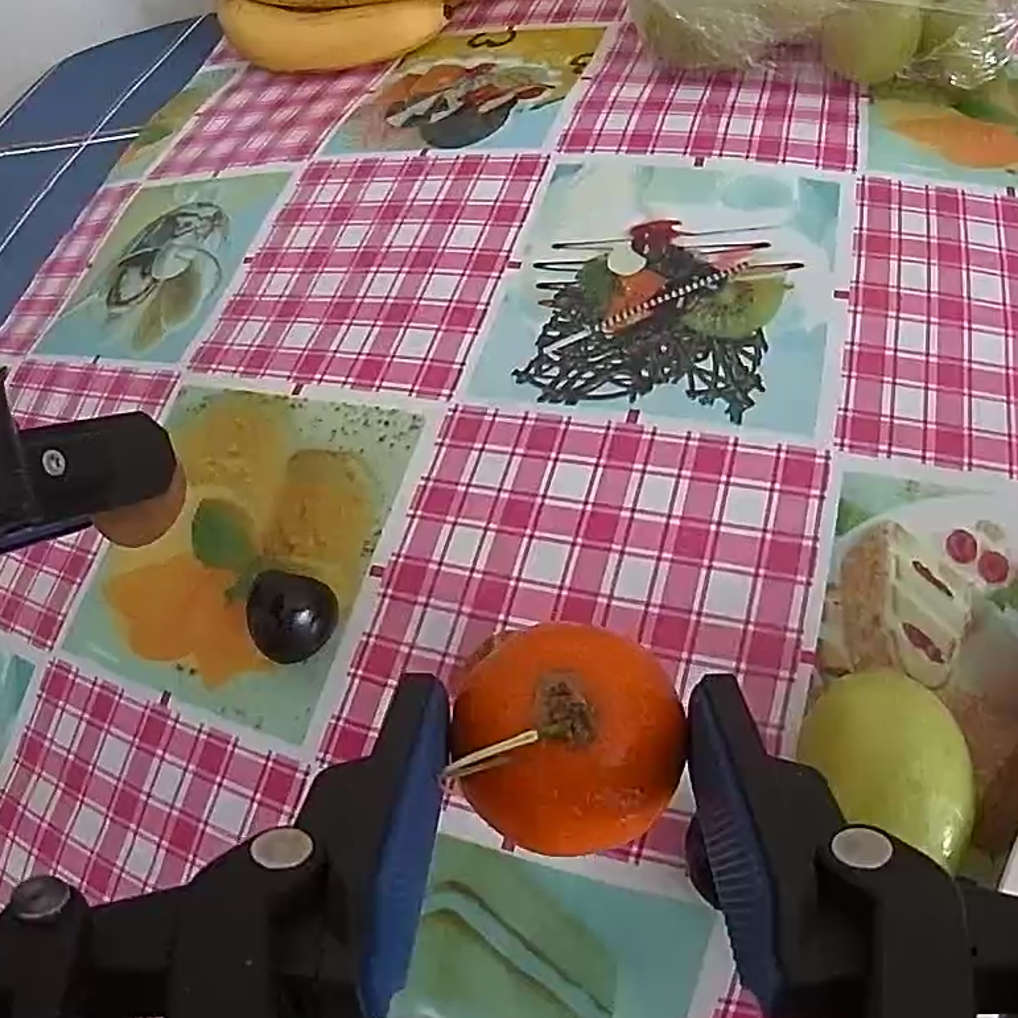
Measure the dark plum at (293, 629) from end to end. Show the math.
Real size ≈ 2.6 cm
Opposite edges: (293, 573), (293, 663)
Size in the image = 663 − 573 = 90 px
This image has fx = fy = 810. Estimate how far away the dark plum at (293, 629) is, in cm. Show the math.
Depth = focal length × real size ÷ size in the image = 810 × 2.6 ÷ 90 = 23.4 cm
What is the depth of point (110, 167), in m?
0.416
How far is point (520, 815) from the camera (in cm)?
11.1
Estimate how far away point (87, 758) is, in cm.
22.7
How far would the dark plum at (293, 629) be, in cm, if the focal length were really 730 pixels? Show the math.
Depth = focal length × real size ÷ size in the image = 730 × 2.6 ÷ 90 = 21.1 cm
